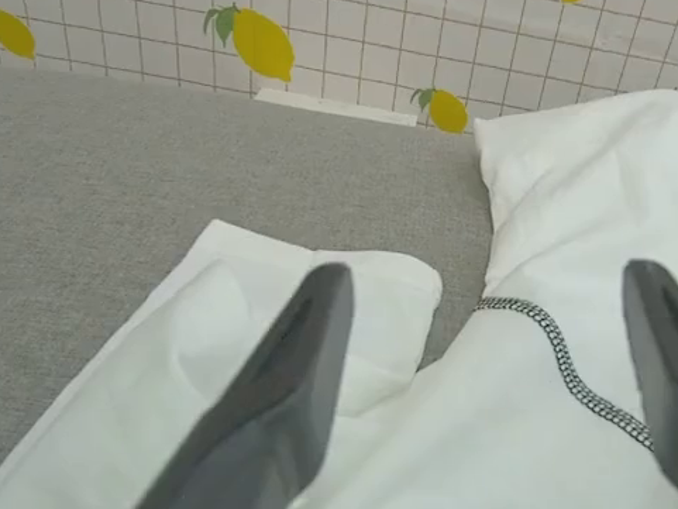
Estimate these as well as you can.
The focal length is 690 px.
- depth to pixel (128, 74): 104 cm
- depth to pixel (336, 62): 96 cm
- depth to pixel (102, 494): 20 cm
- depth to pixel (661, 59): 85 cm
